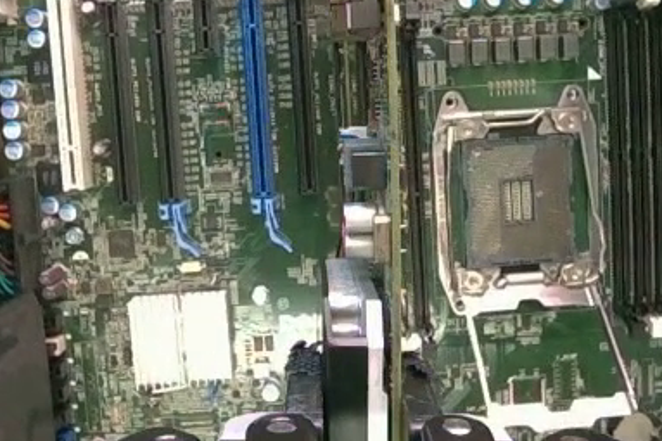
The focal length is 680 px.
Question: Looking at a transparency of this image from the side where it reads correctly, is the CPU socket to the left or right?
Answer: right

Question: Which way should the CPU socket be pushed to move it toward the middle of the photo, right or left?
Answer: left

